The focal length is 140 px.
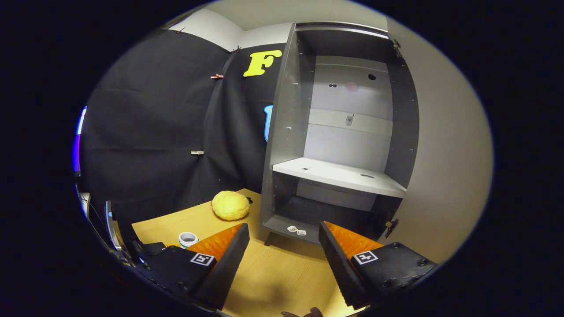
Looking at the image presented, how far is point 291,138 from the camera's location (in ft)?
1.339

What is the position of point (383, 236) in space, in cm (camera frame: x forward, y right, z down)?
(25.1, 26.2, 22.1)

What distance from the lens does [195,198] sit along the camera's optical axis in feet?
2.959

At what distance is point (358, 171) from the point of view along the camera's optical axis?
388mm

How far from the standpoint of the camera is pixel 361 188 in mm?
247

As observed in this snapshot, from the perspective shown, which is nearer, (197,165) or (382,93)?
(382,93)

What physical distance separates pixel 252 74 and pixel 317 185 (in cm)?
90.4

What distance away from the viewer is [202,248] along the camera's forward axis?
0.080 m

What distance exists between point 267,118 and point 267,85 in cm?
26.0

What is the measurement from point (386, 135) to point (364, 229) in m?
0.368

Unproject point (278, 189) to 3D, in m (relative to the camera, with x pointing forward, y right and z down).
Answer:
(0.410, -0.013, 0.094)

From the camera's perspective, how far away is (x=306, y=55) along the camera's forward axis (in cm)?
39.3

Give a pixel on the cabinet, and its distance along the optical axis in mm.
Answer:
(339, 176), 304 mm

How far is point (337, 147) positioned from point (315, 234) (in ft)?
1.118

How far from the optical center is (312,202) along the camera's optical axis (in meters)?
0.529

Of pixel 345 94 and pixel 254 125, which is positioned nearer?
pixel 345 94

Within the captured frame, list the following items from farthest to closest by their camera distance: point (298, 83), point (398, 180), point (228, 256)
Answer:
1. point (298, 83)
2. point (398, 180)
3. point (228, 256)

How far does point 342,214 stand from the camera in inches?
17.75
